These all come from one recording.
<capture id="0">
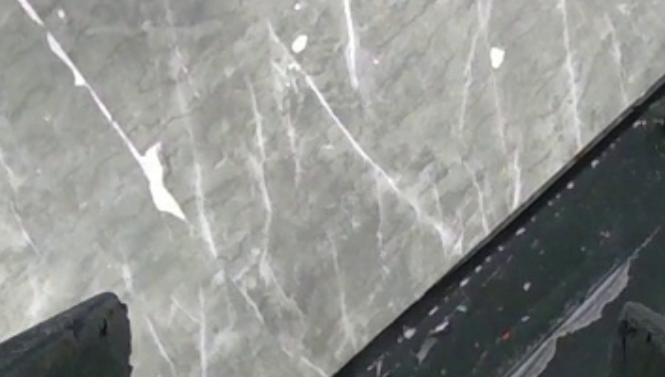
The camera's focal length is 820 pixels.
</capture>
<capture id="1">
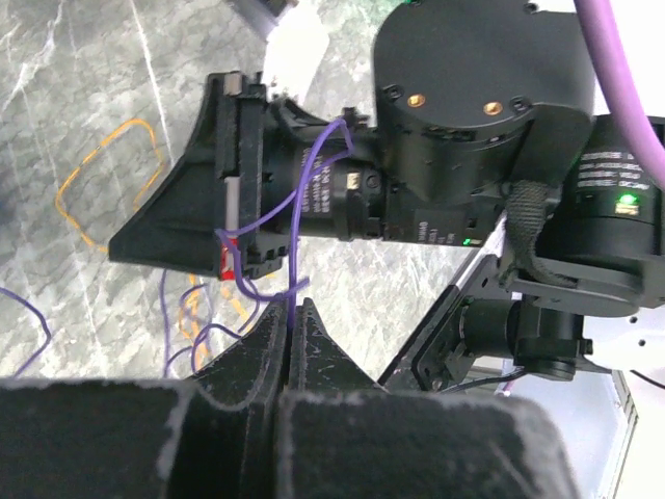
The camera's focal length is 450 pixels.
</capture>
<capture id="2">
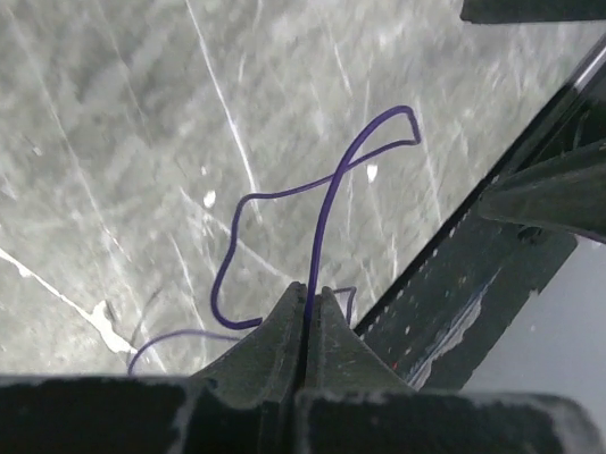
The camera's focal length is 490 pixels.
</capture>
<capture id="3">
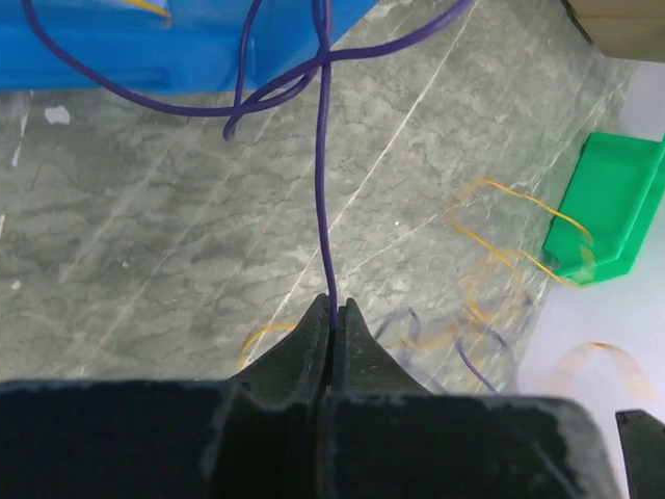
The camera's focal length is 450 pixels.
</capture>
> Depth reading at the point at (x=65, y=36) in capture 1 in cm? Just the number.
27.0
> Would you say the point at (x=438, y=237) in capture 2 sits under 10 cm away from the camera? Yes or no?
no
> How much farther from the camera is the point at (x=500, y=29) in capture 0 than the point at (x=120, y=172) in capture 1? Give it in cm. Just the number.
11.8
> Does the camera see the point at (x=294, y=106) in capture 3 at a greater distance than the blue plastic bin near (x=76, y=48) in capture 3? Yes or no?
yes
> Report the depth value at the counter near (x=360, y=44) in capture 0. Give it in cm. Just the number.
37.1
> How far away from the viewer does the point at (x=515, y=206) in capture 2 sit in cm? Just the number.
14.0
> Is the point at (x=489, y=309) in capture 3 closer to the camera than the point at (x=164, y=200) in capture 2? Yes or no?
no
